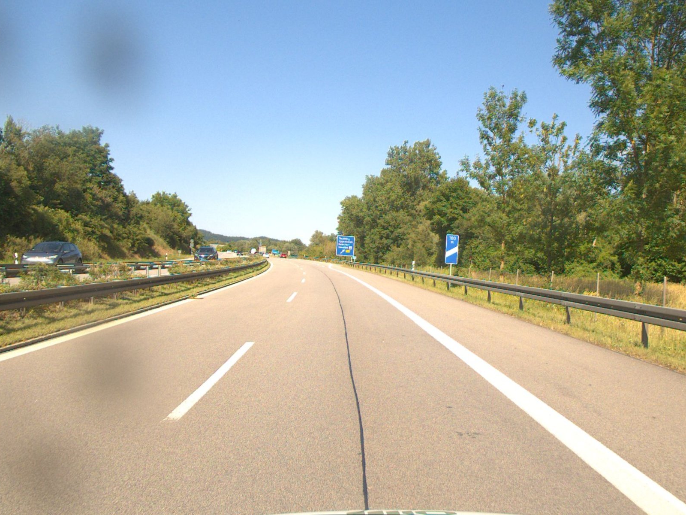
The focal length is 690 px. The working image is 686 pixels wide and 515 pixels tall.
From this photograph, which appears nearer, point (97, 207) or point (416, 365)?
point (416, 365)

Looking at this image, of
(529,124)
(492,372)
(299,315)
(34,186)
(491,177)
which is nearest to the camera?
(492,372)

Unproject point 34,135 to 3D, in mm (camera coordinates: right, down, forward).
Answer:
(-30992, -11636, 70601)

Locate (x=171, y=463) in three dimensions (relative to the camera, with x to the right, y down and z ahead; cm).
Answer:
(-129, 147, 526)

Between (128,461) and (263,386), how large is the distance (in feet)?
10.1

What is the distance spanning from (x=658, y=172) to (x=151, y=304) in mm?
17550

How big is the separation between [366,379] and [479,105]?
40342 mm

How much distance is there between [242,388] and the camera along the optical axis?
8.13 m

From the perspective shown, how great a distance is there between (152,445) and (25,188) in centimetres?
5662

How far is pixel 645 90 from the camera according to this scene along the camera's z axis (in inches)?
1015

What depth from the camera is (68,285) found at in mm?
16036

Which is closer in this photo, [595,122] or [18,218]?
[595,122]

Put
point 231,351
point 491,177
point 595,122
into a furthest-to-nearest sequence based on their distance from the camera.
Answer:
point 491,177, point 595,122, point 231,351

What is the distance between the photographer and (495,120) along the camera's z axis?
46263mm

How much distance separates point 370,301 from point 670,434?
60.3 feet

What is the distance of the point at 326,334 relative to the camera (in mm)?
13679

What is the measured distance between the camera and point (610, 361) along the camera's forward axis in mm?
10044

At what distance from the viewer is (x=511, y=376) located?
8814mm

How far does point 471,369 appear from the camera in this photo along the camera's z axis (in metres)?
9.45

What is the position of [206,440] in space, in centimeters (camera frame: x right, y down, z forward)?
(-115, 146, 587)

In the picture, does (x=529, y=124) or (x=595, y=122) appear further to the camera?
(x=529, y=124)

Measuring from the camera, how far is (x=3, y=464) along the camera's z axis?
525cm

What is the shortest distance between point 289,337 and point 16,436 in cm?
742
